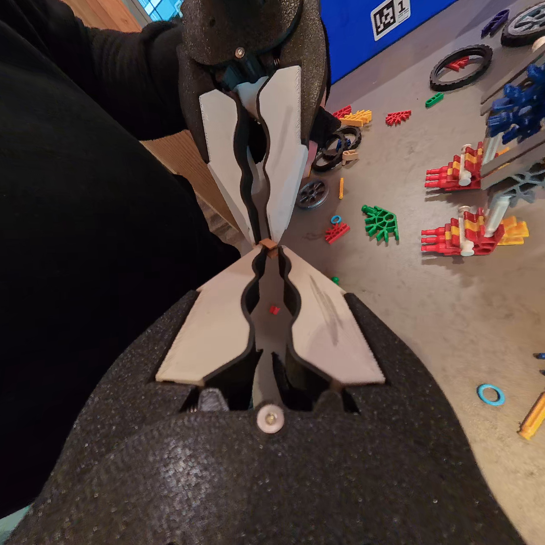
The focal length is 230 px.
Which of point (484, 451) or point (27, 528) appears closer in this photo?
point (27, 528)

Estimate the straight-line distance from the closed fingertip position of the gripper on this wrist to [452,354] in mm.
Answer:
121

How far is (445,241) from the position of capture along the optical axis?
14.7 cm

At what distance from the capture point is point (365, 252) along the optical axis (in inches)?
7.37

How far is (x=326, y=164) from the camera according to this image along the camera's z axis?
0.815ft

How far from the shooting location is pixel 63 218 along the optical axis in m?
0.154

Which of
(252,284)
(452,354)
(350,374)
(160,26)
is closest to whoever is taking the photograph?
(350,374)

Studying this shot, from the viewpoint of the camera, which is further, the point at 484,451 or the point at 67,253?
the point at 67,253

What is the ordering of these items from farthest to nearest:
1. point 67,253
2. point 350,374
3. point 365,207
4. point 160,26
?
point 160,26 > point 365,207 > point 67,253 > point 350,374

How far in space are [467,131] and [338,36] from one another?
0.218 m

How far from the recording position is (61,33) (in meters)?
0.228

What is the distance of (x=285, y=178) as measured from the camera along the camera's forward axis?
13.9cm

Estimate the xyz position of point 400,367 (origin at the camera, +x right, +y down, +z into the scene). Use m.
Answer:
(0.038, 0.028, 0.067)

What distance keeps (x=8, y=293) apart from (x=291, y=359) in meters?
0.171

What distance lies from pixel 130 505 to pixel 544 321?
0.181m

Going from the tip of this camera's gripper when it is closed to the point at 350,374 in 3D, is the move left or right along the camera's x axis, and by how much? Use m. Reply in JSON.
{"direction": "right", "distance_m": 0.022}

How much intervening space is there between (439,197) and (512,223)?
5.9cm

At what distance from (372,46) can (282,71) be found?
27.3 centimetres

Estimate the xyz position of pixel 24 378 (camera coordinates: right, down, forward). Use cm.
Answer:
(-15.1, 6.4, 13.9)

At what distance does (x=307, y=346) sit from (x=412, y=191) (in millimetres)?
180

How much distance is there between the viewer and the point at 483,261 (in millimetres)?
142

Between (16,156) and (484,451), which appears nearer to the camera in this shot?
(484,451)

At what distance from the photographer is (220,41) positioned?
132 mm

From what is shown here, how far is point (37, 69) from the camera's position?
0.175 meters

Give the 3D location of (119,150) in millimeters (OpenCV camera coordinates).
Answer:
(-135, -109, 203)

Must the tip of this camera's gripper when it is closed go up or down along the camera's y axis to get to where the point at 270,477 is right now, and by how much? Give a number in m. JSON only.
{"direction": "down", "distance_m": 0.053}

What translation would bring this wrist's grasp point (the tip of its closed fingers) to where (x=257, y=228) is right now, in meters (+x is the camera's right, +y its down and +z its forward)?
(-0.011, -0.015, 0.003)
